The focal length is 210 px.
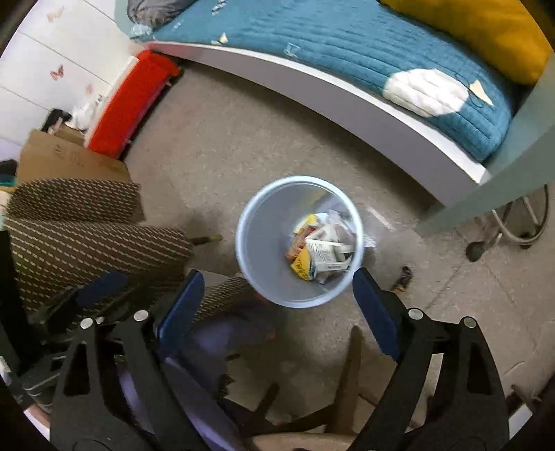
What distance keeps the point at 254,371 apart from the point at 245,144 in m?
0.86

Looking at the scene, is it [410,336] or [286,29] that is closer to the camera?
[410,336]

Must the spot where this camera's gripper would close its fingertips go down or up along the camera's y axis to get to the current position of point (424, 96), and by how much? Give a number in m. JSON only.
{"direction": "up", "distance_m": 0.162}

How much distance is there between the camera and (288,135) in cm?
72.7

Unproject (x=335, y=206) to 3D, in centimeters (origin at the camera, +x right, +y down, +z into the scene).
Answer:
(13.7, -1.6, 51.7)

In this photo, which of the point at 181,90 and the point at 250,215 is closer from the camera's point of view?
the point at 250,215

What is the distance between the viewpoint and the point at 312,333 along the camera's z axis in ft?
1.90

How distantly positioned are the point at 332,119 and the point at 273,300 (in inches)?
14.10

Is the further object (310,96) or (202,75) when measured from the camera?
(202,75)

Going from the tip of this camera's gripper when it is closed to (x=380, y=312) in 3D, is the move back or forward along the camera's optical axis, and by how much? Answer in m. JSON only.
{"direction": "back", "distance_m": 0.049}

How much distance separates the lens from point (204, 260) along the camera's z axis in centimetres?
78.1

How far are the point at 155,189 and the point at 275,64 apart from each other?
37.50 inches

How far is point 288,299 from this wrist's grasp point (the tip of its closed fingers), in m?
0.28

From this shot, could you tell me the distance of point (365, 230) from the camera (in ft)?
1.89

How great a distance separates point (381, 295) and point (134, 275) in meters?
0.34

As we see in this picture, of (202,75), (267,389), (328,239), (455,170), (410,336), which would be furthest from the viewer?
(202,75)

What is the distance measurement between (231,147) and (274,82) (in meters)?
0.46

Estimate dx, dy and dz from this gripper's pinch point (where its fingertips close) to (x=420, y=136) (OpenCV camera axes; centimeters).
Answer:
(16.3, -12.6, 6.9)

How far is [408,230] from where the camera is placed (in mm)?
526

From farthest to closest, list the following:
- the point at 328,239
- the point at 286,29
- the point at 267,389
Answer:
the point at 267,389 > the point at 328,239 > the point at 286,29

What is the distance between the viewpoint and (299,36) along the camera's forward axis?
9.98 inches

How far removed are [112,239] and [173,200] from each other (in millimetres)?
725

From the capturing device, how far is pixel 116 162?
113.9 centimetres

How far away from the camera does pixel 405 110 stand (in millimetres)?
200

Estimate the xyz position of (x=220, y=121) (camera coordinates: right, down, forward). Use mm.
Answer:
(-265, -411, 876)

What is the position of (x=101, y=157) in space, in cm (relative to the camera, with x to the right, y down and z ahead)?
(-118.2, -37.3, 102.0)

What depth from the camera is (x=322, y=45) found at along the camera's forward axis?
0.768 feet
